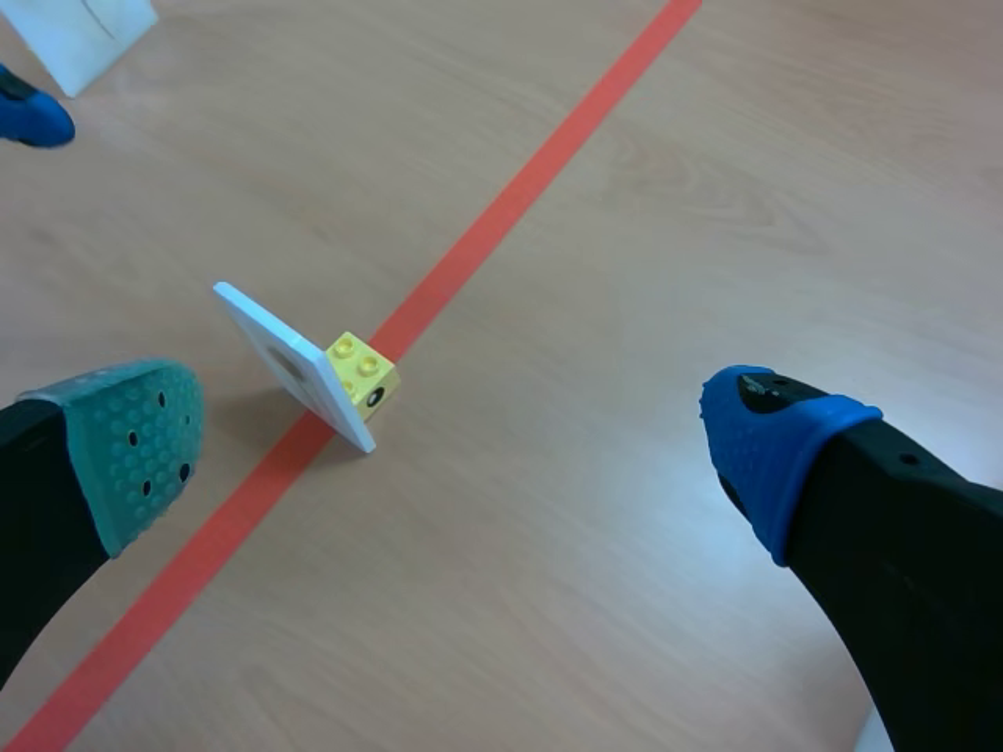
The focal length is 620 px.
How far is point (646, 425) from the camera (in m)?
0.30
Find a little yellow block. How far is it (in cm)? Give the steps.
Pixel: (367, 375)
Edge pixels: (332, 346), (386, 399)
Apparent size = √((386 − 332)² + (399 − 346)²) = 76 px
True size ≈ 3.6 cm
Distance from the camera = focal length × true size / apparent size = 620 × 3.6 / 76 = 29.4 cm
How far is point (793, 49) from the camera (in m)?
0.41
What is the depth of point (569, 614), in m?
0.26
